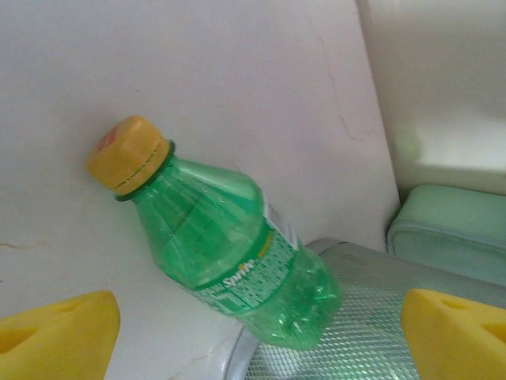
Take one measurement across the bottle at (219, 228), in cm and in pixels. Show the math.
Actual size ~ 5.6 cm
Opposite edges: (178, 282), (255, 182)
Apparent size = sqrt((255 - 178)**2 + (282 - 182)**2) = 126 px
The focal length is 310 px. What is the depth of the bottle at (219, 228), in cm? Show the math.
Distance from the camera = focal length * actual size / apparent size = 310 * 5.6 / 126 = 13.8 cm
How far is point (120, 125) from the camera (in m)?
0.127
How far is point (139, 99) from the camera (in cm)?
13.9
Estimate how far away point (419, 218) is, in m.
0.383
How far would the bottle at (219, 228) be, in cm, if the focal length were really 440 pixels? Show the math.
Distance from the camera = focal length * actual size / apparent size = 440 * 5.6 / 126 = 19.6 cm
